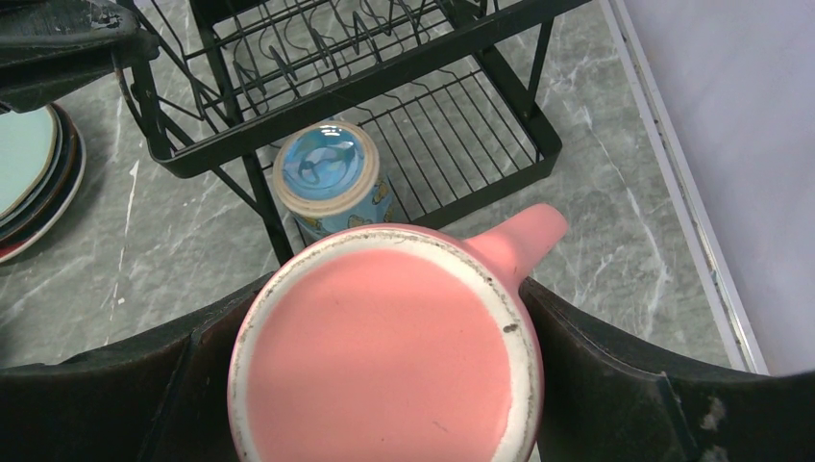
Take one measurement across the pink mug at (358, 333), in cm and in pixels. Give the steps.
Real size ≈ 5.7 cm
Opposite edges: (238, 333), (534, 333)
Size in pixels = 534 - 238 = 296 px
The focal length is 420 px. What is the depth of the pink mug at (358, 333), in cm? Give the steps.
Depth = focal length × real size / size in pixels = 420 × 5.7 / 296 = 8.1 cm
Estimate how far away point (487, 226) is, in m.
0.435
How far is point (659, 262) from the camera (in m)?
0.405
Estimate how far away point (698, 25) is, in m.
0.433
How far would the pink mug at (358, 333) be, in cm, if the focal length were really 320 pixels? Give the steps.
Depth = focal length × real size / size in pixels = 320 × 5.7 / 296 = 6.2 cm
